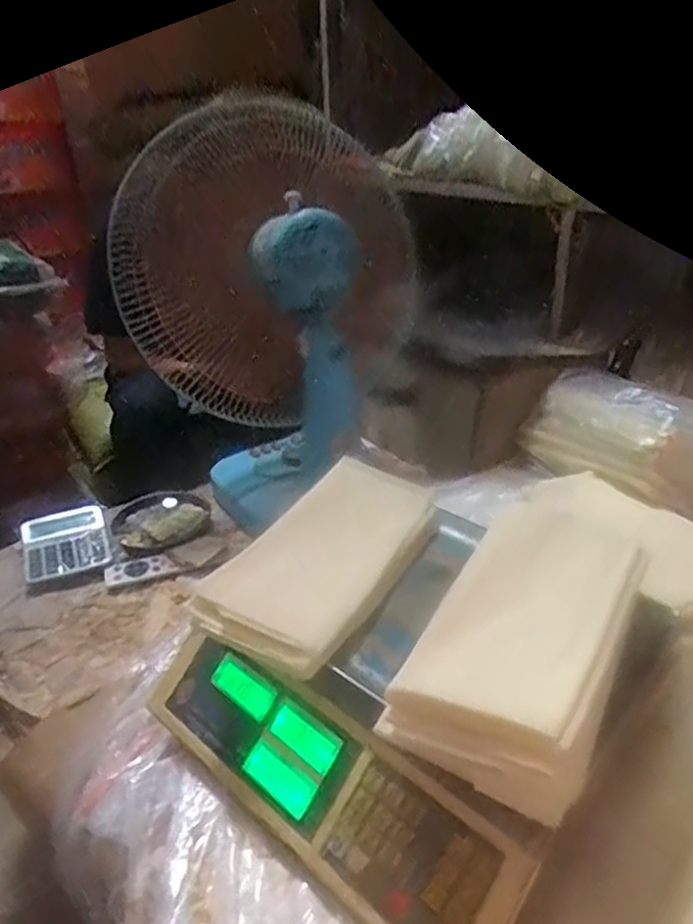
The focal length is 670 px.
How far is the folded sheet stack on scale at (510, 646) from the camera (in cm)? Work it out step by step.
Endpoints: (592, 523), (463, 781)
Real size ≈ 20.6 cm
Size in pixels = sqrt((592 - 463)^2 + (781 - 523)^2) = 288 px
Depth = focal length * real size / size in pixels = 670 * 20.6 / 288 = 47.9 cm
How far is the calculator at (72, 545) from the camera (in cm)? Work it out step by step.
Endpoints: (22, 556), (108, 533)
Real size ≈ 11.7 cm
Size in pixels = sqrt((108 - 22)^2 + (556 - 533)^2) = 89 px
Depth = focal length * real size / size in pixels = 670 * 11.7 / 89 = 88.1 cm
